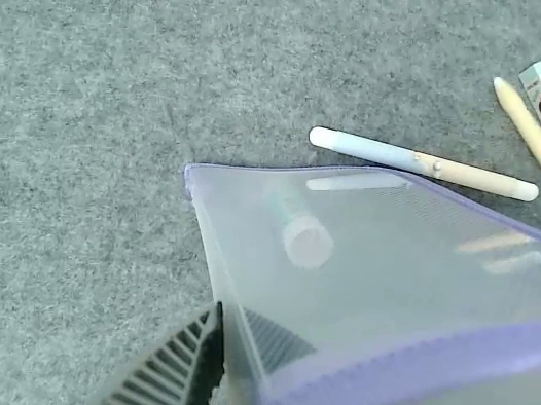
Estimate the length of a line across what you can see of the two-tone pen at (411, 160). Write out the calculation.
Real span ≈ 14.3 cm
Edge pixels: (309, 134), (538, 194)
Span in pixels = √((538 − 309)² + (194 − 134)²) = 237 px
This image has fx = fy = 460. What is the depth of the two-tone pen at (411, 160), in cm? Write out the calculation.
Distance = focal length × real span / span in pixels = 460 × 14.3 / 237 = 27.8 cm
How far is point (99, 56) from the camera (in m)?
0.277
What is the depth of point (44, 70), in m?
0.273
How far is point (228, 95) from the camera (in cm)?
28.1
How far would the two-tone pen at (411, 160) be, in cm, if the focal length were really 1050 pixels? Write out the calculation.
Distance = focal length × real span / span in pixels = 1050 × 14.3 / 237 = 63.4 cm
